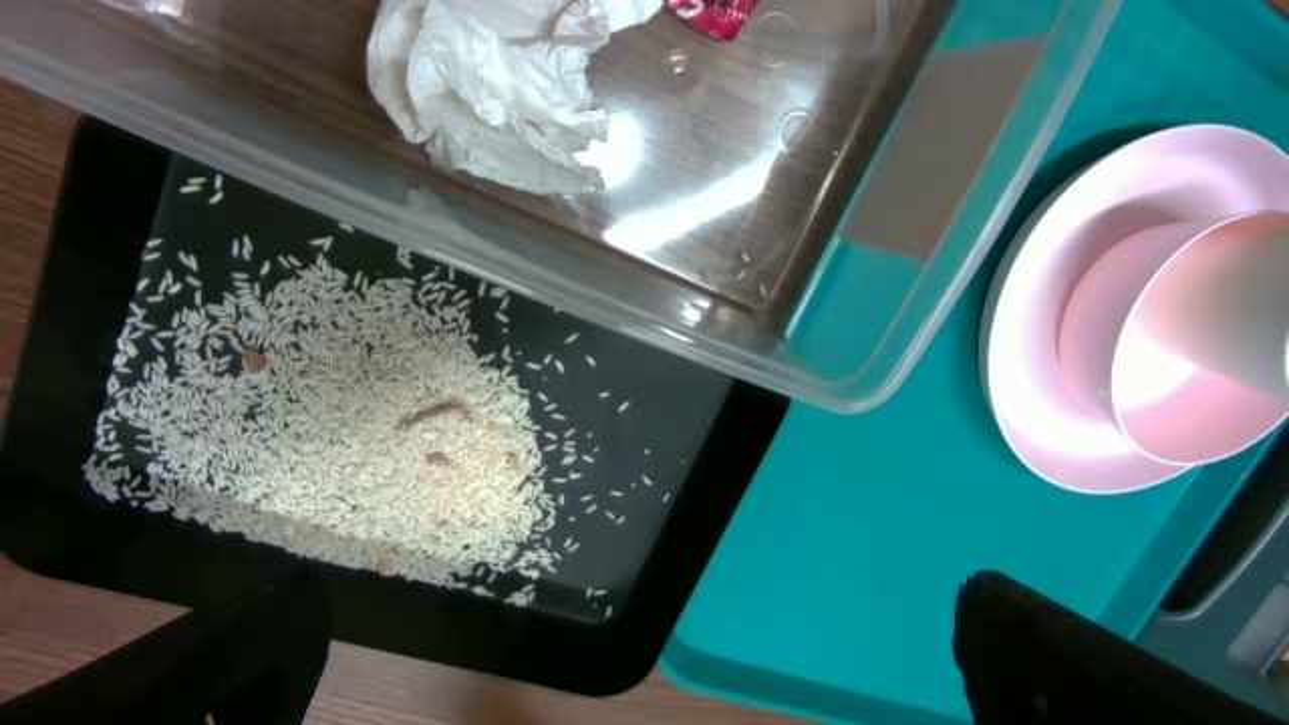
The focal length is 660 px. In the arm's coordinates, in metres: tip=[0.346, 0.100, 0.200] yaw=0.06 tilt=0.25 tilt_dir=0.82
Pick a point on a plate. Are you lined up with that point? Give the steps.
Plate: at (1193, 174)
Where the gripper would land: (561, 312)
Offset right in the image ≈ 0.297 m
Offset up in the image ≈ 0.063 m
Image right, in the arm's axes = (cos(yaw), sin(yaw)) = (cos(0.06), sin(0.06)) = (0.998, 0.060)
Image up, in the arm's axes = (-sin(yaw), cos(yaw)) = (-0.060, 0.998)
Move = offset right · image right + offset up · image up = 0.297 · (0.998, 0.060) + 0.063 · (-0.060, 0.998) = (0.293, 0.081) m
Goal = tip + move = (0.346, 0.100) + (0.293, 0.081) = (0.639, 0.181) m
Length of the move = √(0.293² + 0.081²) = 0.304 m
Lined up (within 0.02 m)? 0.304 ≥ 0.02, so no
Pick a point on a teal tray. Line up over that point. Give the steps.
Teal tray: at (897, 504)
Where the gripper would land: (561, 312)
Offset right in the image ≈ 0.177 m
Offset up in the image ≈ -0.110 m
Image right, in the arm's axes = (cos(yaw), sin(yaw)) = (cos(0.06), sin(0.06)) = (0.998, 0.060)
Image up, in the arm's axes = (-sin(yaw), cos(yaw)) = (-0.060, 0.998)
Move = offset right · image right + offset up · image up = 0.177 · (0.998, 0.060) + (-0.110) · (-0.060, 0.998) = (0.183, -0.099) m
Goal = tip + move = (0.346, 0.100) + (0.183, -0.099) = (0.529, 0.001) m
Length of the move = √(0.183² + (-0.099)²) = 0.208 m
Lined up before the move (within 0.02 m)? 0.208 ≥ 0.02, so no
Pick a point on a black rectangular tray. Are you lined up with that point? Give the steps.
Black rectangular tray: at (91, 542)
Where the gripper would land: (561, 312)
Offset right in the image ≈ -0.202 m
Offset up in the image ≈ -0.093 m
Image right, in the arm's axes = (cos(yaw), sin(yaw)) = (cos(0.06), sin(0.06)) = (0.998, 0.060)
Image up, in the arm's axes = (-sin(yaw), cos(yaw)) = (-0.060, 0.998)
Move = offset right · image right + offset up · image up = -0.202 · (0.998, 0.060) + (-0.093) · (-0.060, 0.998) = (-0.196, -0.105) m
Goal = tip + move = (0.346, 0.100) + (-0.196, -0.105) = (0.150, -0.005) m
Length of the move = √((-0.196)² + (-0.105)²) = 0.222 m
Lined up (within 0.02 m)? 0.222 ≥ 0.02, so no
